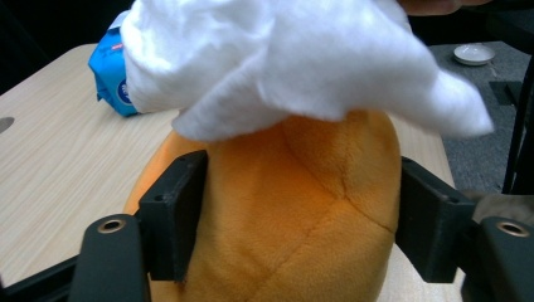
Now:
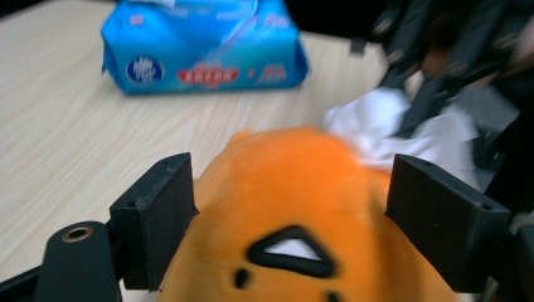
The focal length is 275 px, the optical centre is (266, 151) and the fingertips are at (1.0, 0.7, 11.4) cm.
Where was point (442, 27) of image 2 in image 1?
out of view
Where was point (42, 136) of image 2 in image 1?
[55, 165]
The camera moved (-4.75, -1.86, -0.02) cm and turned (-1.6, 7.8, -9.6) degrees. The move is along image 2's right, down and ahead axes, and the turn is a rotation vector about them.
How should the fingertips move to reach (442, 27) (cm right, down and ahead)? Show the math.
Same point in image 1: out of view, so can't triangulate
Estimated depth: about 14.8 cm
Right of the camera: about 9.6 cm
Down from the camera: about -6.8 cm
Offset = (right, down, depth) - fingertips = (9.6, -6.8, 14.8) - (1.0, 0.7, 11.4) = (8.6, -7.5, 3.4) cm
Would the fingertips close on that exact spot? no
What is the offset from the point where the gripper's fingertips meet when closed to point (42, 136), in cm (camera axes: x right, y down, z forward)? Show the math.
Same point in image 1: (55, 165)
Lens distortion: small
Corrected for the turn = (55, 165) rotated by (1.6, -7.8, 9.6) degrees = (-11, 115)
Parallax in x = -11 - 42 = -53 px
Pixels from centre = -11 - 266 = -277 px
Depth = (focal length * move right - pixels from centre * move ahead) / parallax = (275 * (-4.75) - (-277) * (-0.02)) / (-53) = (-1306.25 - 5.54) / (-53) = -1311.79 / (-53) = 24.8 cm
Right of the camera: about -20.5 cm
Down from the camera: about -1.4 cm
Offset = (right, down, depth) - fingertips = (-20.5, -1.4, 24.8) - (1.0, 0.7, 11.4) = (-21.5, -2.1, 13.4) cm
Would the fingertips close on that exact spot? no
